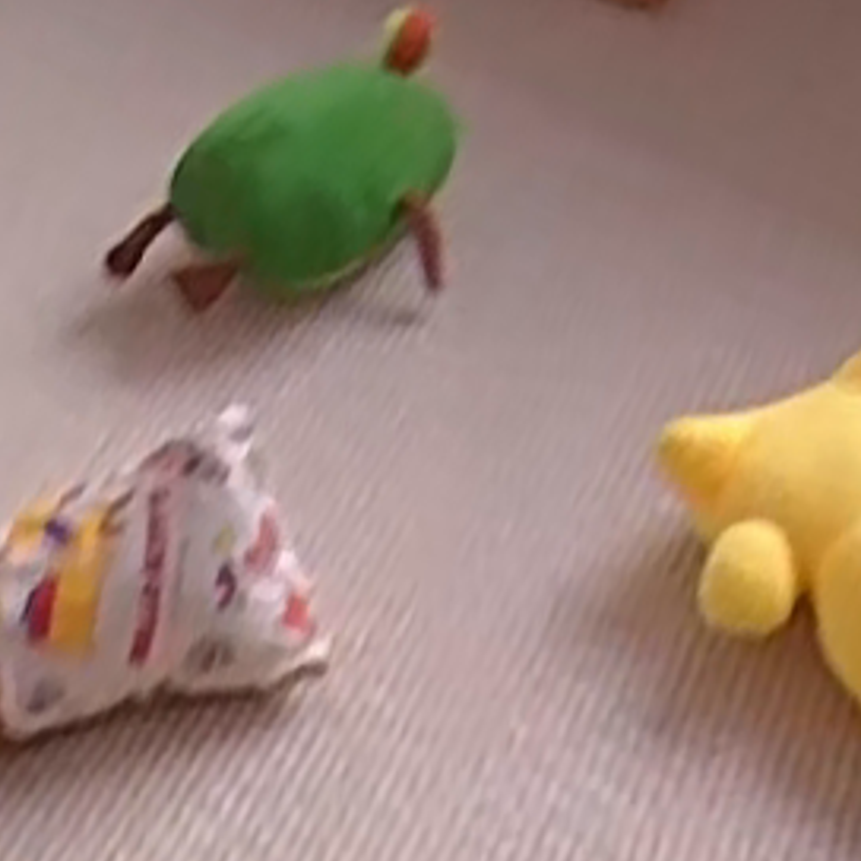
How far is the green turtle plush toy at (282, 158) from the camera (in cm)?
115.7
